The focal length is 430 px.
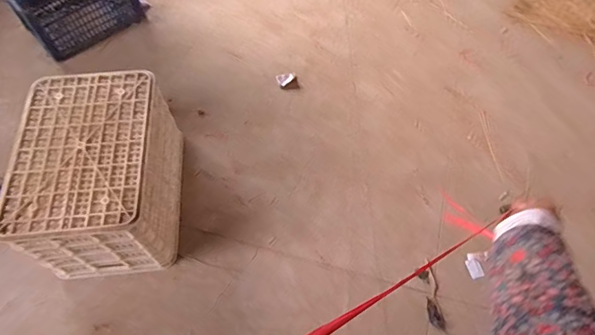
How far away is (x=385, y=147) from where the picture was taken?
1851 mm

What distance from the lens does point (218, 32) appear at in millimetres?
2193

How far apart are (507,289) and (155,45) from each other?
2.069 metres

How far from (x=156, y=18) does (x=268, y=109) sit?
2.678ft

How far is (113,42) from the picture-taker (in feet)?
7.018

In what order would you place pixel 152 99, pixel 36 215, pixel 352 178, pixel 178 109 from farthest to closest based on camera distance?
pixel 178 109 → pixel 352 178 → pixel 152 99 → pixel 36 215

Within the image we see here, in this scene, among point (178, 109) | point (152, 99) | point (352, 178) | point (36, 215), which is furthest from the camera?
point (178, 109)

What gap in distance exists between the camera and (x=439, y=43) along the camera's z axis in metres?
2.137

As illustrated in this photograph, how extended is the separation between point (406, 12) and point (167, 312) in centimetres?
181.7

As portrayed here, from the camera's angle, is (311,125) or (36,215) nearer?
(36,215)

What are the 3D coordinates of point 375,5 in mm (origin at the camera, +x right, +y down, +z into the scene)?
(418, -862, 2266)

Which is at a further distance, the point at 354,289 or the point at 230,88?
the point at 230,88

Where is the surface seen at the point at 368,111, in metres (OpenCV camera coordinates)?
(0.324, -0.257, 1.956)

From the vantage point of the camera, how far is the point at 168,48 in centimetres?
216.3

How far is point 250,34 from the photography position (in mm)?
2186

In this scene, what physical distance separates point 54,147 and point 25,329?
642 mm

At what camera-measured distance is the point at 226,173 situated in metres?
1.786

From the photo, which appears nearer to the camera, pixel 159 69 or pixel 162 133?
pixel 162 133

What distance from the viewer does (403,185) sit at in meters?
1.734

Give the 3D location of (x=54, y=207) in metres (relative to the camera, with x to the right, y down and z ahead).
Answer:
(-0.695, 0.115, 1.276)

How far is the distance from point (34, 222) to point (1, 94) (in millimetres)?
1006

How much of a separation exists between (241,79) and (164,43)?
46.4cm

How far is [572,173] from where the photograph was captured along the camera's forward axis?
68.91 inches
